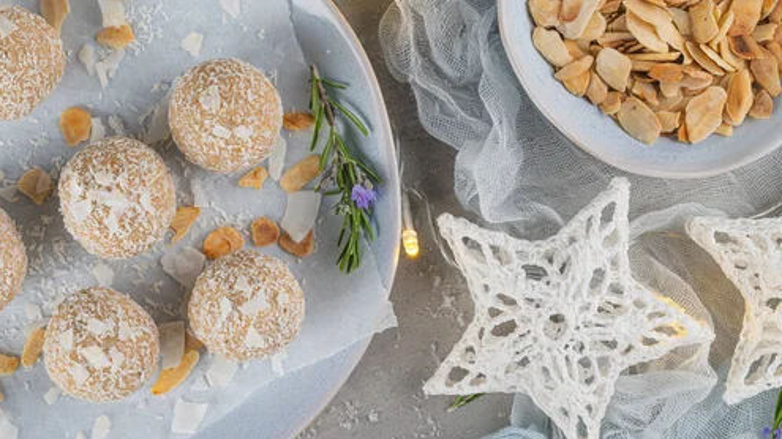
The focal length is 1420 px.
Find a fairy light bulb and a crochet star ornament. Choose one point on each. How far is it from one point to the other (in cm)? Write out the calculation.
Fairy light bulb: pixel (409, 229), depth ≈ 43.3 cm
Crochet star ornament: pixel (560, 318), depth ≈ 43.1 cm
Offset across the image ≈ 5.3 cm
Depth offset = 43.3 - 43.1 = 0.2 cm
Total distance = √(offset across the image² + depth offset²) = √(5.3² + 0.2²) = 5.3 cm
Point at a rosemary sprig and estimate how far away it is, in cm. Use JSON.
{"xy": [343, 169], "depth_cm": 41.0}
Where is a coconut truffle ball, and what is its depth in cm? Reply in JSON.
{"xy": [2, 62], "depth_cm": 38.0}
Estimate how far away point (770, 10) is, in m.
0.40
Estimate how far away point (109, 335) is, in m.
0.39
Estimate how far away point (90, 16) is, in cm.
40.9
